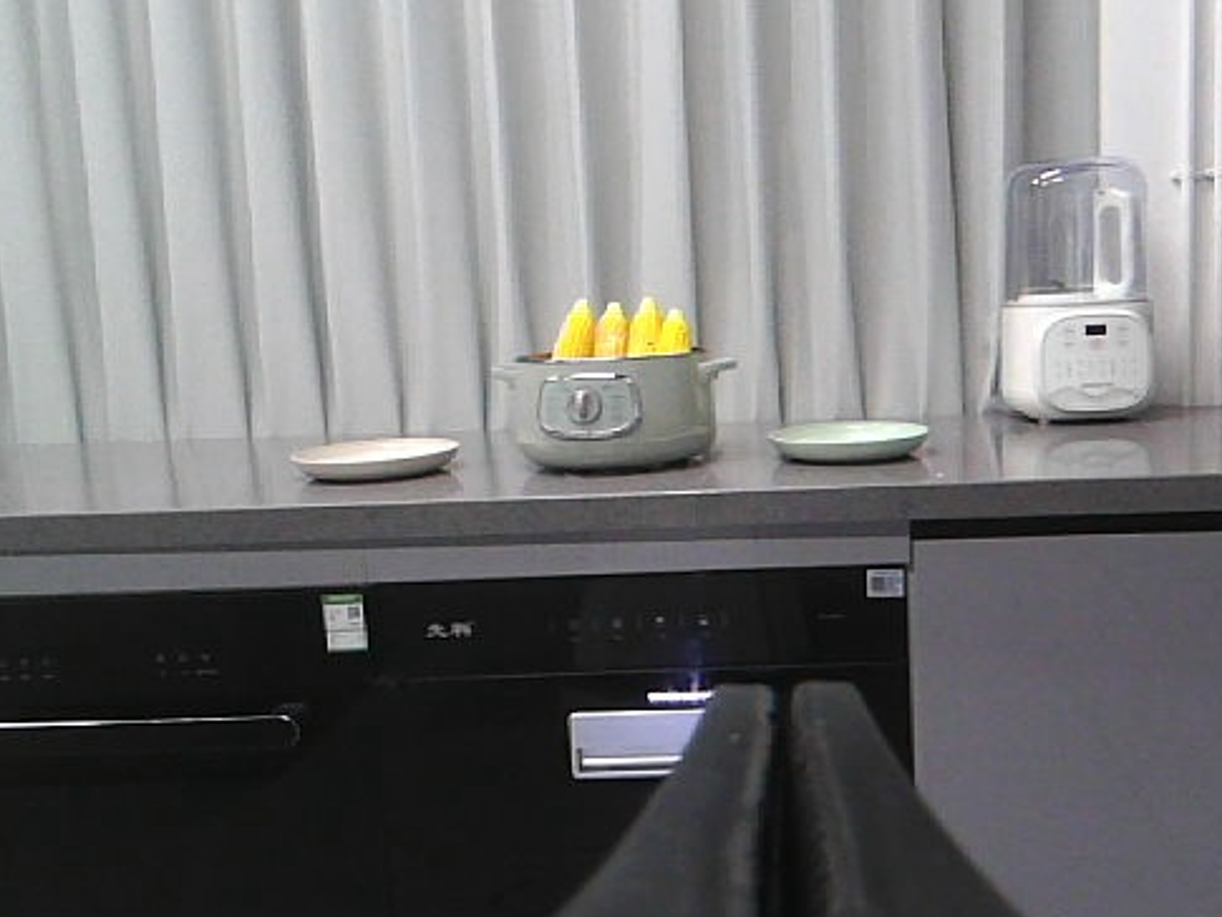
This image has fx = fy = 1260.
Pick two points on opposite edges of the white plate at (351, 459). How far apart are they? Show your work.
True span ≈ 18.1 cm
Edge pixels: (291, 459), (449, 459)
Span in pixels = 449 - 291 = 158 px
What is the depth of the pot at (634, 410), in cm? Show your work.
True span ≈ 23.6 cm
Edge pixels: (511, 414), (712, 408)
Span in pixels = sqrt((712 - 511)^2 + (414 - 408)^2) = 201 px
Distance = focal length * true span / span in pixels = 1260 * 23.6 / 201 = 147.9 cm
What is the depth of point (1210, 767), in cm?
136.8
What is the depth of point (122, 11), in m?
1.92
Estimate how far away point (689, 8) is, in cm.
185.9
